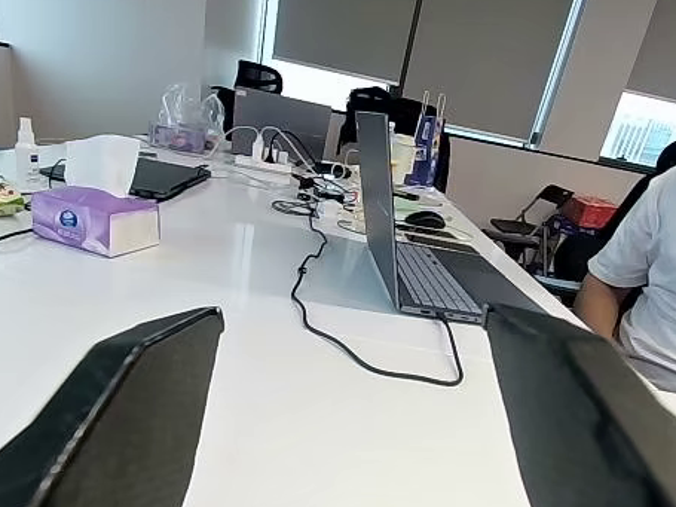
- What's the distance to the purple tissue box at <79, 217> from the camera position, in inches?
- 22.6 inches
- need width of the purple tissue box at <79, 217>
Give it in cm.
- 8.0 centimetres
